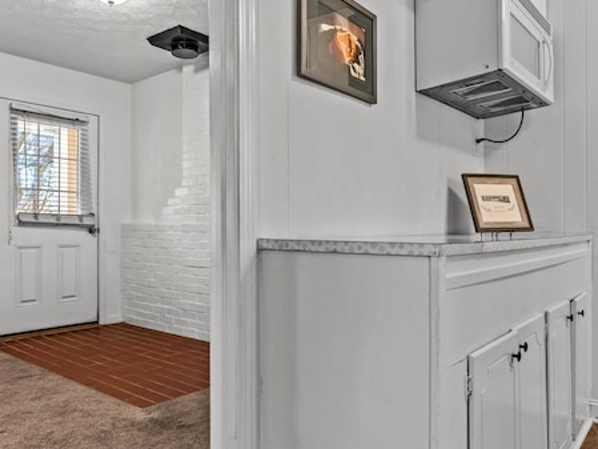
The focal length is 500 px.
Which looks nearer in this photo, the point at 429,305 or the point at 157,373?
the point at 429,305

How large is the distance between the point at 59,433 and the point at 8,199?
8.90 ft

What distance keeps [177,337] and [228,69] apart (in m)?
3.38

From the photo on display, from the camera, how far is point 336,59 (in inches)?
65.0

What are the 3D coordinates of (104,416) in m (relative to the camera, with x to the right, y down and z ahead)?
(-0.96, 0.95, 2.45)

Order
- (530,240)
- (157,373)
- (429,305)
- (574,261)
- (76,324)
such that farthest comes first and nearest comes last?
(76,324) > (157,373) > (574,261) > (530,240) > (429,305)

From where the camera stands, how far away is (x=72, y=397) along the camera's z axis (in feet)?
8.97

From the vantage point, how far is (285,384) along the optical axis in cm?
134

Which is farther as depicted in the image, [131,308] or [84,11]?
[131,308]

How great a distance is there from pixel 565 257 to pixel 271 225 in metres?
1.24

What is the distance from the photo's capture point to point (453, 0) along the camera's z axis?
2011 millimetres

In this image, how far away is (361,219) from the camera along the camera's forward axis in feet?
5.76

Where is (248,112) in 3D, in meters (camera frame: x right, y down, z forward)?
(-0.14, -0.30, 1.35)

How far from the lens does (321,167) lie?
1.59 meters

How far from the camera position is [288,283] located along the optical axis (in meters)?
1.34

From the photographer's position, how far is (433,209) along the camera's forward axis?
7.42 feet

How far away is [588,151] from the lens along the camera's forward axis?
248 centimetres

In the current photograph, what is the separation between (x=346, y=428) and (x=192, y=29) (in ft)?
11.0

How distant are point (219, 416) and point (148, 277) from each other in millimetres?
3515

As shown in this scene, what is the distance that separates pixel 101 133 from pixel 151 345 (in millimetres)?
2149

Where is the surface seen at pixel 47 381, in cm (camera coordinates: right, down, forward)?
(-153, 96, 303)

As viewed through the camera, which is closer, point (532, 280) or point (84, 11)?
point (532, 280)

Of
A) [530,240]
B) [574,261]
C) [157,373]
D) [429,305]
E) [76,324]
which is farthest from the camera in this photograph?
[76,324]
